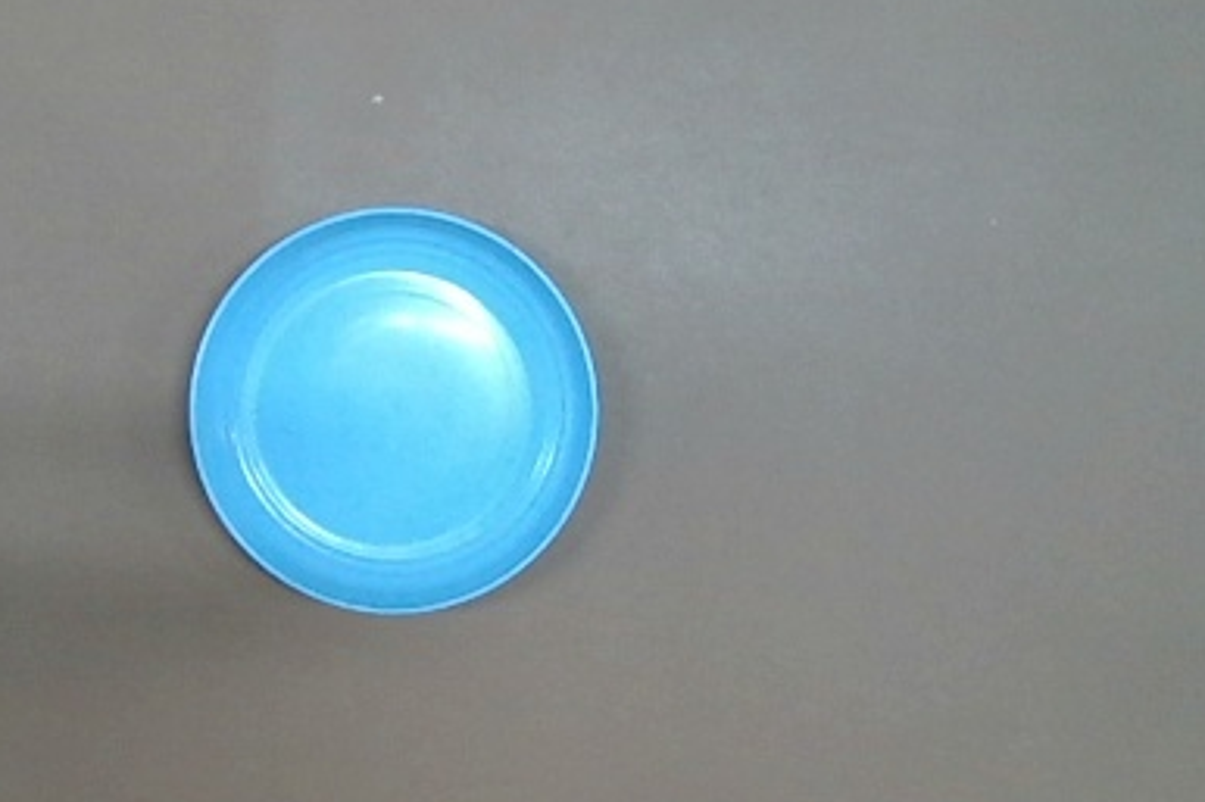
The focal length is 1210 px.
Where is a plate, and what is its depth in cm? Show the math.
Pixel: (394, 394)
Edges: (191, 411), (597, 411)
Size in the image = 597 − 191 = 406 px
Real size ≈ 19.8 cm
Depth = focal length × real size / size in the image = 1210 × 19.8 / 406 = 59.0 cm
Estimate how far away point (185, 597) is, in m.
0.615
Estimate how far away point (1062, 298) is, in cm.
61.1
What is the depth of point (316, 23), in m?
0.592
